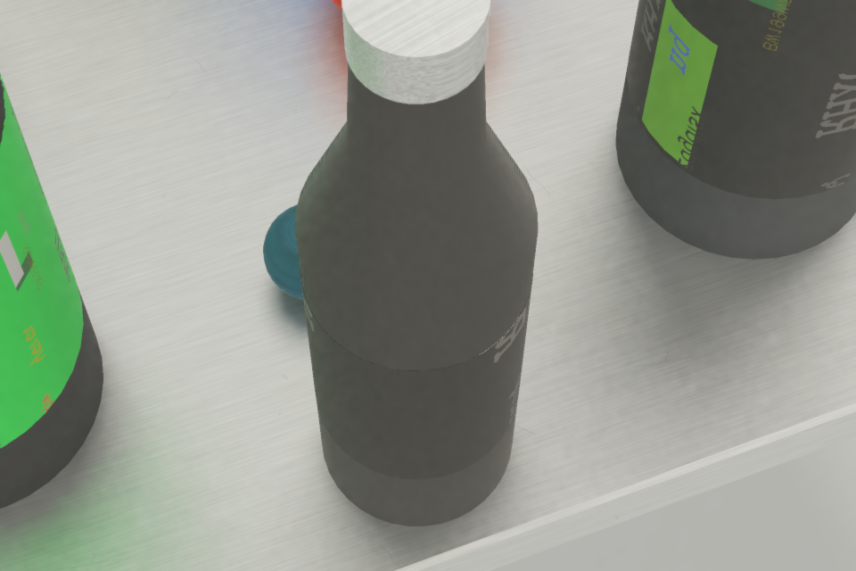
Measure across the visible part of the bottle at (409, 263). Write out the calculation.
Real span: about 5.7 cm
Edges: (300, 263), (533, 263)
Span in the image = 533 - 300 = 233 px
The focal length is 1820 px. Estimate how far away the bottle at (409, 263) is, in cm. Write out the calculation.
Distance from the camera = focal length * real span / span in the image = 1820 * 5.7 / 233 = 44.5 cm
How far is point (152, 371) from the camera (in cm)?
58.0
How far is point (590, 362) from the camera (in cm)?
58.2
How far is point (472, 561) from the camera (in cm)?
56.4
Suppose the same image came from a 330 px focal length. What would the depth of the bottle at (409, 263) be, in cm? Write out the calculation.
Distance from the camera = focal length * real span / span in the image = 330 * 5.7 / 233 = 8.1 cm
